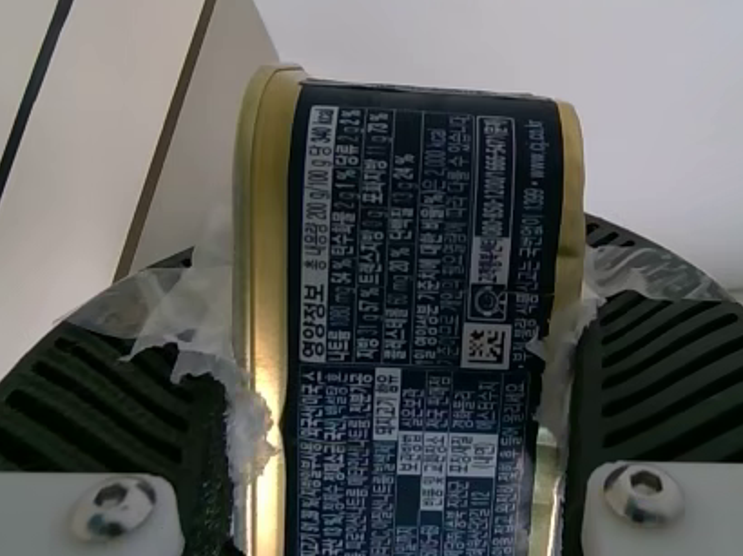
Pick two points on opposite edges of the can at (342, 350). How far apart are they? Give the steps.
True span ≈ 4.1 cm
Edges: (236, 350), (528, 350)
Span in pixels = 528 − 236 = 292 px
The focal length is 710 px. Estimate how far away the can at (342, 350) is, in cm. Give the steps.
Depth = focal length × true span ÷ span in pixels = 710 × 4.1 ÷ 292 = 10.0 cm
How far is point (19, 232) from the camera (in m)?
0.62
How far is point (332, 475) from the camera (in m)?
0.10
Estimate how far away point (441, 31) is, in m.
0.94
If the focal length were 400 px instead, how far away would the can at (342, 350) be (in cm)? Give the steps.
Depth = focal length × true span ÷ span in pixels = 400 × 4.1 ÷ 292 = 5.6 cm
